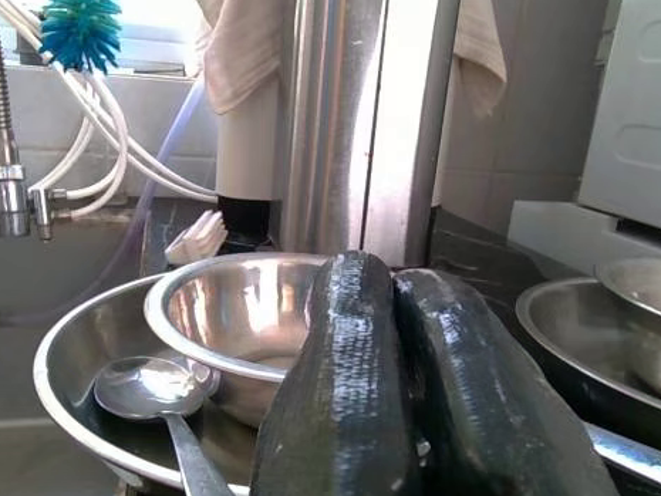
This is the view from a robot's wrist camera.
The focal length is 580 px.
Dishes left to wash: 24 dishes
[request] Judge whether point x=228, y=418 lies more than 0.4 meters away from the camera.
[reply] No.
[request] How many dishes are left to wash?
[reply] There are 24 dishes left to wash.
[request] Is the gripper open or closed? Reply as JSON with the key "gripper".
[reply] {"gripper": "closed"}
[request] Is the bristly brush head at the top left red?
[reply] No, it is blue-green.
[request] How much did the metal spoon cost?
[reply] Can't tell from the photo.
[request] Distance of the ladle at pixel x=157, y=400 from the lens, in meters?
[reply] 0.199
